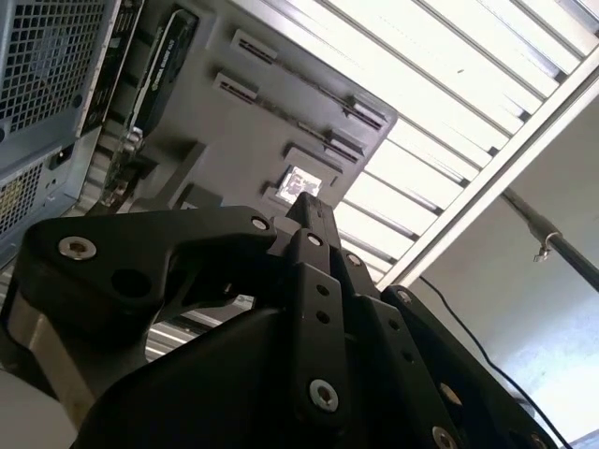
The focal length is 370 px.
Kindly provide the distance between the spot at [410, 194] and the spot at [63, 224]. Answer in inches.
14.0 inches
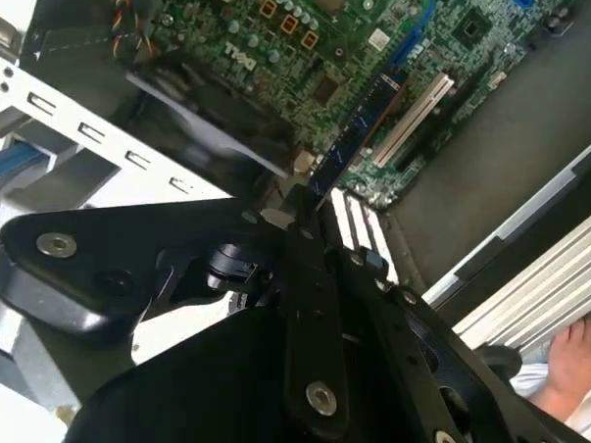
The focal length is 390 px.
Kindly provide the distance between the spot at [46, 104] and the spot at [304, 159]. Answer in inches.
7.5 inches
